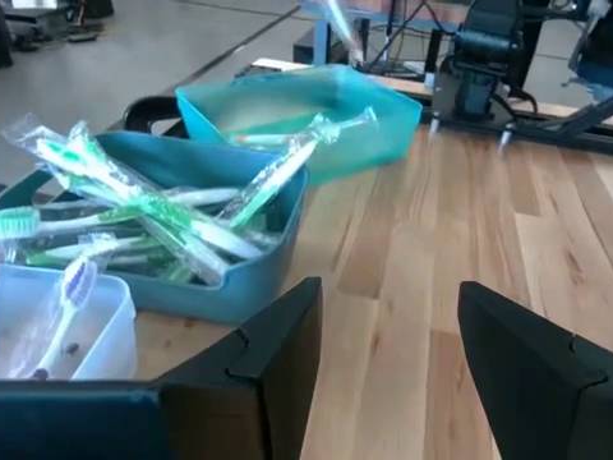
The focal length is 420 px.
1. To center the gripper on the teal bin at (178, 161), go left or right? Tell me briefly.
Left, as far as I can tell.
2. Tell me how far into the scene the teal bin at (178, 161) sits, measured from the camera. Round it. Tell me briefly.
That's 38 centimetres.
